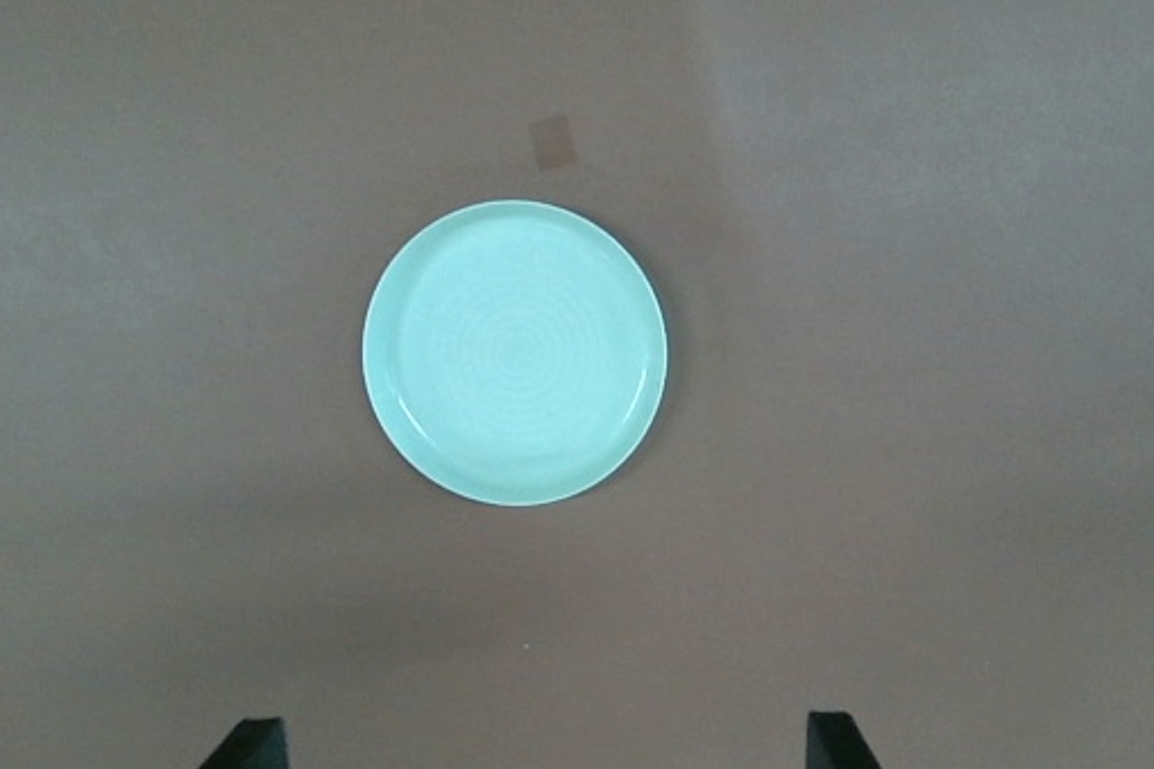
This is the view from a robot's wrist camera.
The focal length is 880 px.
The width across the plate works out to 187 millimetres.
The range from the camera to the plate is 548 millimetres.
